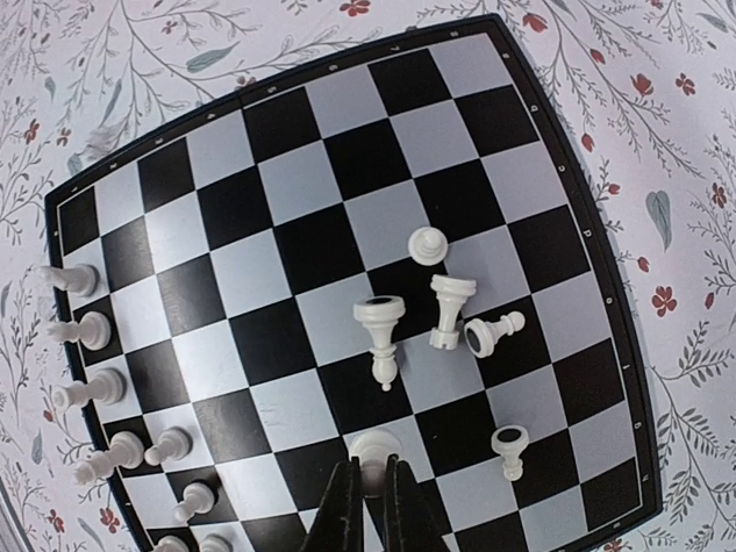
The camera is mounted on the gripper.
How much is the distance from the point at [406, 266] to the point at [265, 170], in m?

0.077

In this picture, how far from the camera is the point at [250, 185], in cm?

17.1

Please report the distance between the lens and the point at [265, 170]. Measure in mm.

171

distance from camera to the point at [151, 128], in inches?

7.8

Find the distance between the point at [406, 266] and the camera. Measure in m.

0.163

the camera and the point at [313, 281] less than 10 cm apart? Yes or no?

no

